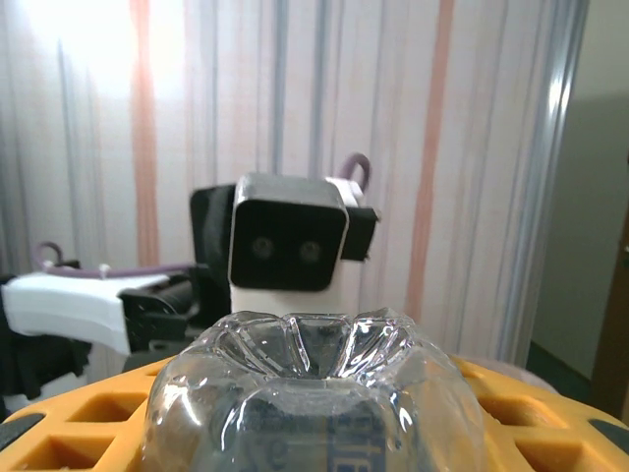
d_depth(pixel 148,242, pixel 222,238): 456 millimeters
d_depth(pixel 362,58, pixel 511,401): 619 millimeters
d_depth(pixel 468,187, pixel 192,297): 502 millimeters
camera-to-pixel 437,274 distance: 812 millimeters
